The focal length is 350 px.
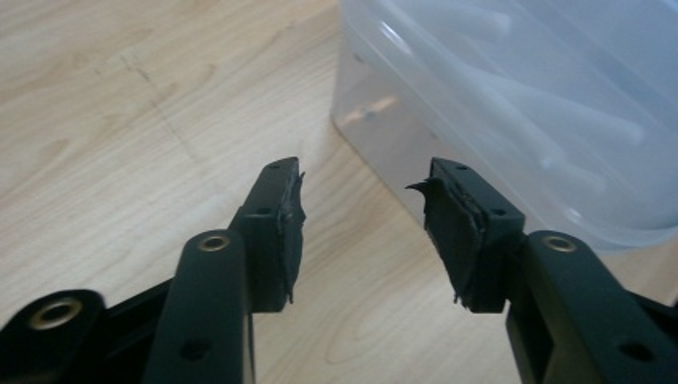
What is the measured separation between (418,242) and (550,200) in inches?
4.43

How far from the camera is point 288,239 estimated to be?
0.089 m

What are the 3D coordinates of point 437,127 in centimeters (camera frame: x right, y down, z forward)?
(4.7, -3.1, 16.4)

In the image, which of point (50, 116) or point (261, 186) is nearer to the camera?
point (261, 186)

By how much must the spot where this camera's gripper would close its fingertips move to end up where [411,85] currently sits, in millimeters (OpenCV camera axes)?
(25, -57, 49)

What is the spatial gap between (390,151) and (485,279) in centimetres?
15.0

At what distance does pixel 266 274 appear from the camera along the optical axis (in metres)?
0.082

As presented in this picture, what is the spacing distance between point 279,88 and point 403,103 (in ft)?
0.415

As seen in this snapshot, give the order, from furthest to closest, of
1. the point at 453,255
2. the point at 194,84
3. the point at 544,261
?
the point at 194,84 → the point at 453,255 → the point at 544,261

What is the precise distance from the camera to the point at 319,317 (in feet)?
0.711

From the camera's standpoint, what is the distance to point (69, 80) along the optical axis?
25.4 cm

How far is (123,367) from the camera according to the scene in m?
0.061

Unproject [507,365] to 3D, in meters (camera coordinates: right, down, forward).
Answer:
(0.107, 0.110, 0.219)

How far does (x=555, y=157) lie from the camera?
13.5cm

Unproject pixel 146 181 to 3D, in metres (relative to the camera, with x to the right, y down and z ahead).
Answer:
(-0.131, -0.007, 0.235)

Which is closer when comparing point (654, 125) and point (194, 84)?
point (194, 84)

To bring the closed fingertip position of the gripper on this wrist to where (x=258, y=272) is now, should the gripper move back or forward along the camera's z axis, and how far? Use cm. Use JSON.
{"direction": "back", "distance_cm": 3.2}

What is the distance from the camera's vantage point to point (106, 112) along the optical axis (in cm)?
24.9

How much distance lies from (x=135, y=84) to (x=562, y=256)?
0.291m

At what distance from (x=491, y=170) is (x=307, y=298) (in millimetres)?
134

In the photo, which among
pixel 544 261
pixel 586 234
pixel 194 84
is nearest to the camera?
pixel 544 261

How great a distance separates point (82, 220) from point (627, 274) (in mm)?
379

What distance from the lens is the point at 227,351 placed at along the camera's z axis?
50mm

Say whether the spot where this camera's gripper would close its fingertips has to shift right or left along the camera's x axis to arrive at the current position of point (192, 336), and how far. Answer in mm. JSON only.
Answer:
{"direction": "left", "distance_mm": 32}

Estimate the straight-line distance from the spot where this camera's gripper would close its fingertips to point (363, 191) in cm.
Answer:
13.7

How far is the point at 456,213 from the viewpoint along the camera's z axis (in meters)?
0.091

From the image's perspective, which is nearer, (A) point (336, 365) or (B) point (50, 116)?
(A) point (336, 365)
